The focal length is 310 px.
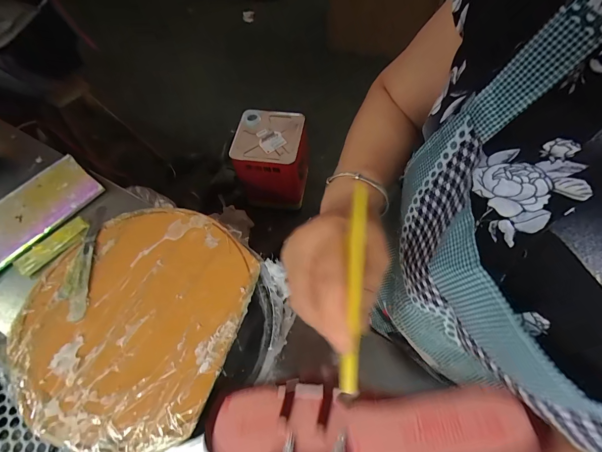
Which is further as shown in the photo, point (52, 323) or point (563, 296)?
point (52, 323)

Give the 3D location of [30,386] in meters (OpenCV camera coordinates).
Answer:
(-0.258, 0.152, 0.294)

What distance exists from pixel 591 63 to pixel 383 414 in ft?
0.801

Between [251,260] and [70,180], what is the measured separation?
14.21 inches

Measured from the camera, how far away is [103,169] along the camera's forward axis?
1.062 meters

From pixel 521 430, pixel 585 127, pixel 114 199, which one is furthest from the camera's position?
pixel 114 199

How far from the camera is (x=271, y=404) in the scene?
0.256 metres

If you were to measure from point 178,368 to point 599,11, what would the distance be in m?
0.384

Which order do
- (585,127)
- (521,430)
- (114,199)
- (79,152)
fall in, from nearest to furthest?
(585,127), (521,430), (114,199), (79,152)

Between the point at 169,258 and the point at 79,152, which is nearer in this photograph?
the point at 169,258

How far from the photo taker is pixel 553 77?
0.527 feet

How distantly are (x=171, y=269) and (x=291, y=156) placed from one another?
2.579 ft

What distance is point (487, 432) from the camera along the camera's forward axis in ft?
0.638

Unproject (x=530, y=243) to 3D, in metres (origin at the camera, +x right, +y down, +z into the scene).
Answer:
(0.135, 0.010, 0.181)

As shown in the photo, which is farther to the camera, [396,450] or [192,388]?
[192,388]

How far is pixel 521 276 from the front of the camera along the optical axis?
0.186 m

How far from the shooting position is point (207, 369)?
298mm

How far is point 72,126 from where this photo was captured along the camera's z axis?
124.6 cm

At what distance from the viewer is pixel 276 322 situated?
12.61 inches

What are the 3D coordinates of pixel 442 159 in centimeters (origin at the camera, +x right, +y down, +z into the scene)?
(10.2, -4.8, 22.2)

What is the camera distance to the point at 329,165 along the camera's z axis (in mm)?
1722

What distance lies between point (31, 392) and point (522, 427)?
40.5 centimetres

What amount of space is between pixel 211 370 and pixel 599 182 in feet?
1.052
